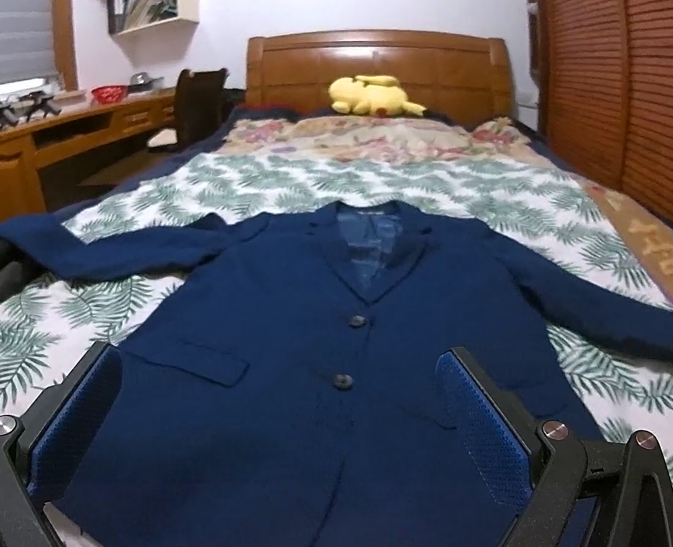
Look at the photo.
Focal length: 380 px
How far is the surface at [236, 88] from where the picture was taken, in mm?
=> Depth: 1972 millimeters.
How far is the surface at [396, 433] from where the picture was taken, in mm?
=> Depth: 287 millimeters.
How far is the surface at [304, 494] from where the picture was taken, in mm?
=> Depth: 228 millimeters.
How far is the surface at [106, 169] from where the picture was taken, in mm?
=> Depth: 1517 millimeters.
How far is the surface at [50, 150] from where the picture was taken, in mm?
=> Depth: 1110 millimeters.
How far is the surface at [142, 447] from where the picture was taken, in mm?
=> Depth: 237 millimeters.
